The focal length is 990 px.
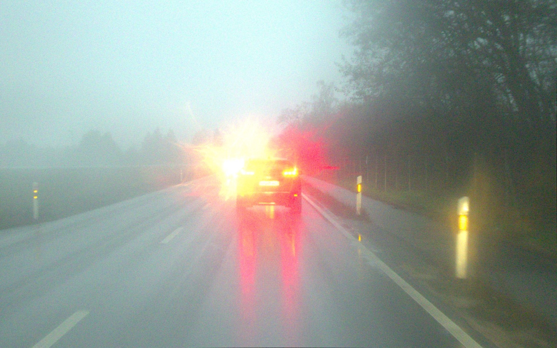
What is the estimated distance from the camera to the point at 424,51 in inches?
1176

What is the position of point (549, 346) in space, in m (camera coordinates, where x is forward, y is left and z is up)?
(8.82, -2.42, -1.55)

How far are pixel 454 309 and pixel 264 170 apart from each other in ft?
49.6

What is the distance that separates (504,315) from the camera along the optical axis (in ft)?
33.4

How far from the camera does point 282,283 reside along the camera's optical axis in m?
25.5

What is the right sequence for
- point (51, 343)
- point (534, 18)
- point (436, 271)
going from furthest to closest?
point (534, 18) > point (436, 271) > point (51, 343)

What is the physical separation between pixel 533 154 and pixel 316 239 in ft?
35.7

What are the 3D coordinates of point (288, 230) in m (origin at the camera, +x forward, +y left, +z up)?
(25.56, -0.31, -1.52)

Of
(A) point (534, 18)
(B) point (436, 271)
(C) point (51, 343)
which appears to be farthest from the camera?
(A) point (534, 18)

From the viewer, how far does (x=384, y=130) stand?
5988cm

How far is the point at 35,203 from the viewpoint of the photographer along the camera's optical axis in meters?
27.1

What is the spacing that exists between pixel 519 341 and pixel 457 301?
2.95m

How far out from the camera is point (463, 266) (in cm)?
1299

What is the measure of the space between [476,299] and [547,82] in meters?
17.1

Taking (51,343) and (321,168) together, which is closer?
(51,343)

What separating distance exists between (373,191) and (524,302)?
15.8 m

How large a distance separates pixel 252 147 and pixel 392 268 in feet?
40.0

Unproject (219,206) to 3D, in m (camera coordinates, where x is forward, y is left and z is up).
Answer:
(25.47, 1.47, -0.91)

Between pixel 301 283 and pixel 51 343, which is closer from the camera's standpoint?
pixel 51 343

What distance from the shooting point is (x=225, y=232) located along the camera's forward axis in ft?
83.5

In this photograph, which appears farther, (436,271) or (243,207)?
(243,207)

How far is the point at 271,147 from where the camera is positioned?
1009 inches

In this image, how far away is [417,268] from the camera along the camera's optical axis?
13.5m
